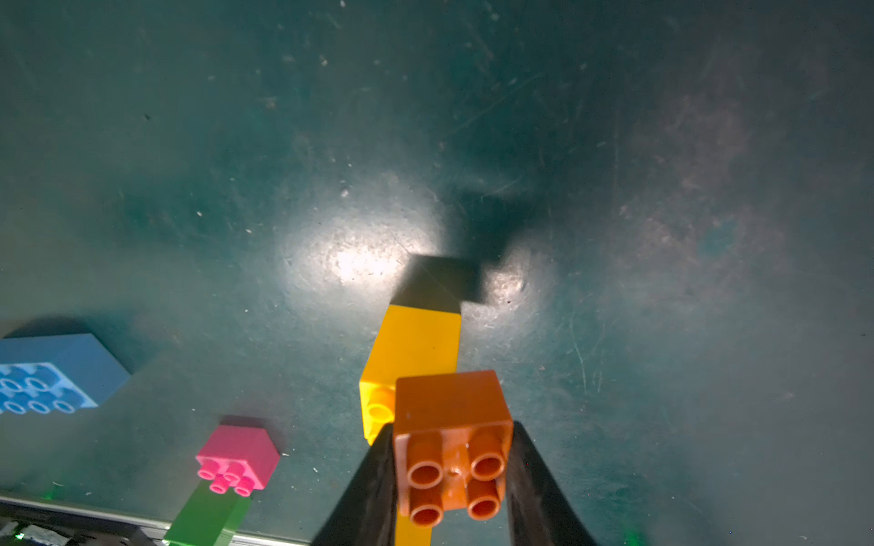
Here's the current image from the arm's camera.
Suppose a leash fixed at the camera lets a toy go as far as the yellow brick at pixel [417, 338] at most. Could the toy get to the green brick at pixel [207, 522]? No.
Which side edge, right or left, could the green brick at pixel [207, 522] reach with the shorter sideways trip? Left.
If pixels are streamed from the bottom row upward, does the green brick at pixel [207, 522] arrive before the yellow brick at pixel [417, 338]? Yes.
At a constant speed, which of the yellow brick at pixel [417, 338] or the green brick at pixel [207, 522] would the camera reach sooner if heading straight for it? The yellow brick.
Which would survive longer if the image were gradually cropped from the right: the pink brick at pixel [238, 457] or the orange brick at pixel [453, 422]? The pink brick.
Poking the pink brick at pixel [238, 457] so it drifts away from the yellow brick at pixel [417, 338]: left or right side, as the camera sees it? Right.
